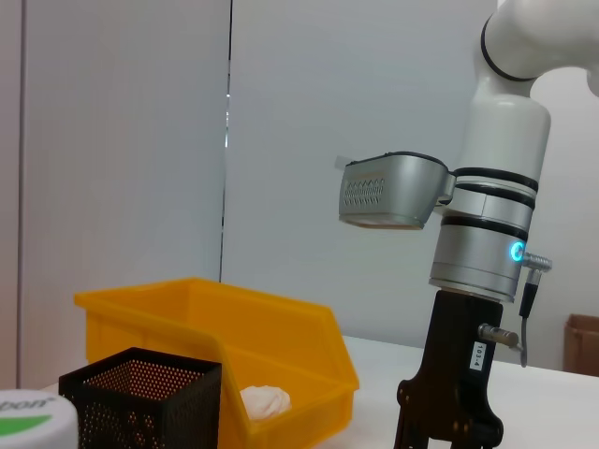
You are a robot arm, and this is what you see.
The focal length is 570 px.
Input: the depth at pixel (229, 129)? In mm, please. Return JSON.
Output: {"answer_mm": 945}
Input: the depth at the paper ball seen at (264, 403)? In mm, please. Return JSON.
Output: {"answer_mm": 491}
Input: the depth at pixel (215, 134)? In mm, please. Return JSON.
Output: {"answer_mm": 916}
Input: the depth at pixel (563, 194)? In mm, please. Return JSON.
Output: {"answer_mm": 2224}
